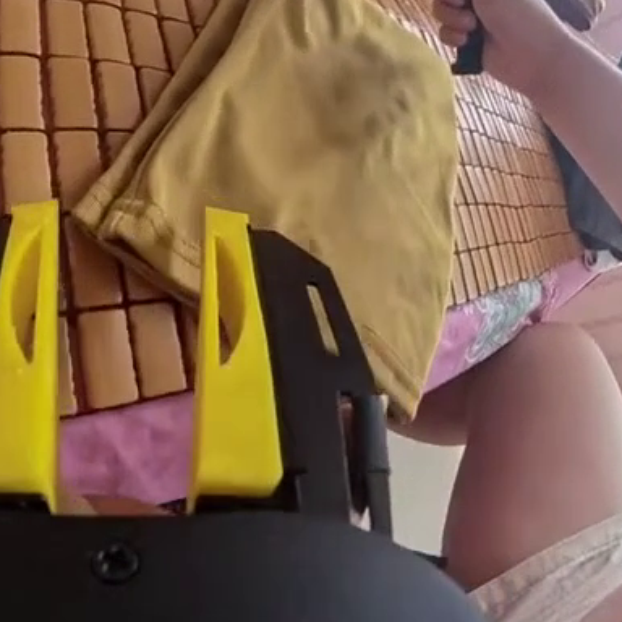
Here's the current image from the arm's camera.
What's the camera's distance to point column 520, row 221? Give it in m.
Point column 520, row 221 sits about 0.573 metres away.
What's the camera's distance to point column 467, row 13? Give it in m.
Point column 467, row 13 sits about 0.288 metres away.
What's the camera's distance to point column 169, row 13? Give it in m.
Point column 169, row 13 sits about 0.233 metres away.
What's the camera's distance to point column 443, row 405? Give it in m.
Point column 443, row 405 sits about 0.631 metres away.
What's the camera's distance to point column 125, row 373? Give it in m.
Point column 125, row 373 sits about 0.190 metres away.
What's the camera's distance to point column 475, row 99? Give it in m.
Point column 475, row 99 sits about 0.555 metres away.
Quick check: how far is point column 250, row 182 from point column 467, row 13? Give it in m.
Around 0.211 metres, point to point.
